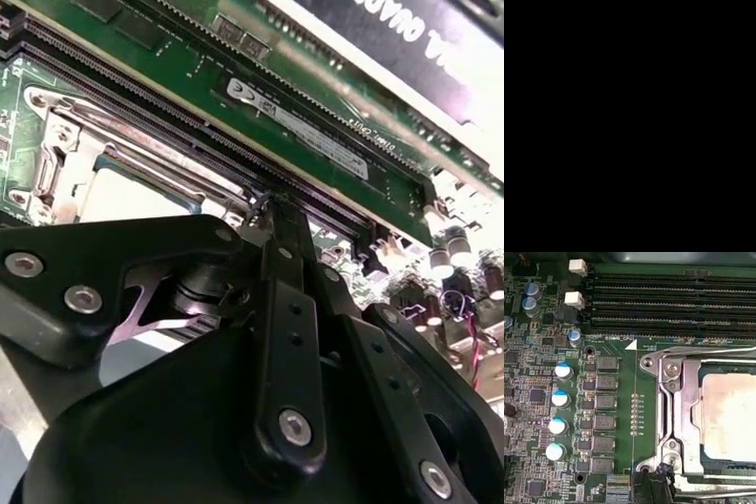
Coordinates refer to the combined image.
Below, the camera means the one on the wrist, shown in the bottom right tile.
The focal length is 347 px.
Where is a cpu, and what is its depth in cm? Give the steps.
Location: (741, 415)
Endpoints: (739, 461), (741, 373)
Apparent span = sqrt((741 - 739)**2 + (461 - 373)**2) = 88 px
Real span ~ 4.4 cm
Depth = focal length * real span / apparent span = 347 * 4.4 / 88 = 17.4 cm
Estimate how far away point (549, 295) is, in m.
0.21
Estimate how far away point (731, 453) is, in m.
0.17
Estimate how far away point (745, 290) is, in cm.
20.3
